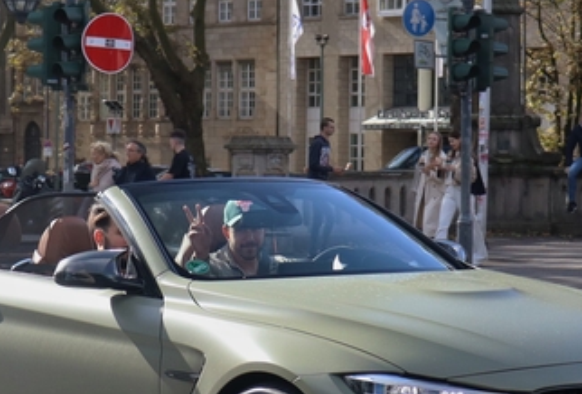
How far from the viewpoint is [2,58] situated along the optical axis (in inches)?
1834

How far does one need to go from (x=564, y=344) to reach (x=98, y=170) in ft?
52.5

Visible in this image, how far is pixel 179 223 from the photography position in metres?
7.13

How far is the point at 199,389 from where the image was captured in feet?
20.9

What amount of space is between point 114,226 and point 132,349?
114cm

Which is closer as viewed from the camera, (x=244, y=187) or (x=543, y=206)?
(x=244, y=187)

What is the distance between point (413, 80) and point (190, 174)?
165ft

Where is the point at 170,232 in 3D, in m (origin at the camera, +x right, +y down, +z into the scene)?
(-0.46, 0.13, 7.08)

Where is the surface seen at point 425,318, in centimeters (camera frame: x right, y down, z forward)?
(44, 40, 612)

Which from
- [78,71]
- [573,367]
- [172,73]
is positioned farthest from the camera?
[172,73]

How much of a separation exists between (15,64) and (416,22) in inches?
1594

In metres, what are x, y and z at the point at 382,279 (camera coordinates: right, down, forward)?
(0.34, 0.30, 6.85)

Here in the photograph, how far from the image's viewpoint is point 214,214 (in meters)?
7.14

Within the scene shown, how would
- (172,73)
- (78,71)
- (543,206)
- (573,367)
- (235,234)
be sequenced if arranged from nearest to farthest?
(573,367) → (235,234) → (78,71) → (543,206) → (172,73)

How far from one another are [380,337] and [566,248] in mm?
24563

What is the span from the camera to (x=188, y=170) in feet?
74.6

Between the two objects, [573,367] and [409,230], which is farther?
[409,230]

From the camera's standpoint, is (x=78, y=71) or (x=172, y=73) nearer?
(x=78, y=71)

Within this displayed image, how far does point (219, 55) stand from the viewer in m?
79.6

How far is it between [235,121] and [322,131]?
170ft

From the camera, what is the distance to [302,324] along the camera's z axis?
6148mm

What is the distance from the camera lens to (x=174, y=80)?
42.0m

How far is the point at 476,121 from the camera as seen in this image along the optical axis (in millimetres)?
27940
